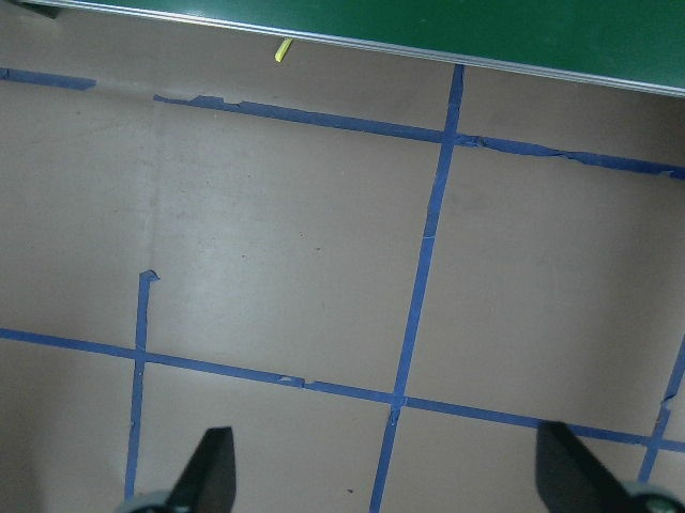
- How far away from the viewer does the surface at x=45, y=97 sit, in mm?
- The camera is 430 millimetres from the surface at x=45, y=97.
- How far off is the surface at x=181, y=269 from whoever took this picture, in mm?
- Looks like 455 millimetres.
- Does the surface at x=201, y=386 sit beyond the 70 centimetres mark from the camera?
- nope
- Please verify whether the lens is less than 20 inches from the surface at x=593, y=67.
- yep
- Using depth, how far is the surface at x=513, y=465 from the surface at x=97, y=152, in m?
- About 0.48 metres, straight-line.
